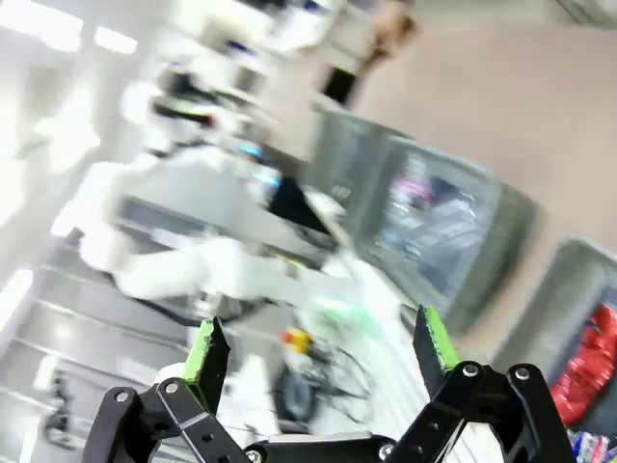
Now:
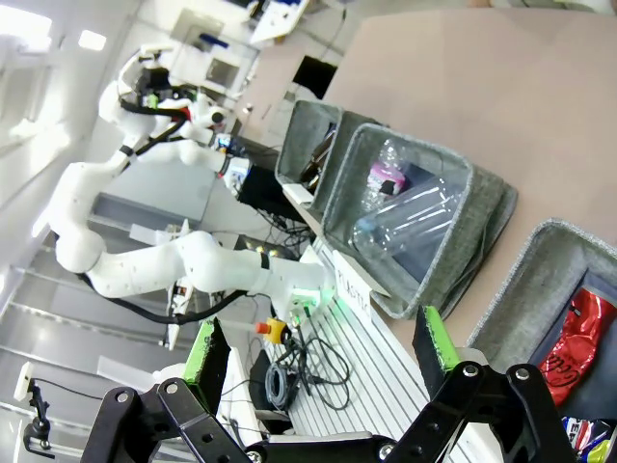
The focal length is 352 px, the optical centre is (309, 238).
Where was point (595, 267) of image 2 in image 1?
[614, 284]
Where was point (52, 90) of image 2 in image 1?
[80, 91]
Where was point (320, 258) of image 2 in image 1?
[348, 271]
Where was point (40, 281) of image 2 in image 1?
[63, 279]
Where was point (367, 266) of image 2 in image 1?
[397, 280]
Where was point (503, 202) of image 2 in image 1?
[529, 219]
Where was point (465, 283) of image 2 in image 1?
[491, 298]
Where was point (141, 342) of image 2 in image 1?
[162, 346]
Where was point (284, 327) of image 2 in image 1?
[310, 338]
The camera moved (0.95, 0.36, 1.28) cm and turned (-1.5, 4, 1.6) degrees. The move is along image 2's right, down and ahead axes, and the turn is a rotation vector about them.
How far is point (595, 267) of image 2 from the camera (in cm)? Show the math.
In image 1: (614, 284)
Lens distortion: too large to triangulate
Estimated depth ≈ 28.2 cm
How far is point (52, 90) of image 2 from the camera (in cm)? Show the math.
In image 1: (80, 91)
Lens distortion: too large to triangulate
Estimated depth ≈ 256.3 cm
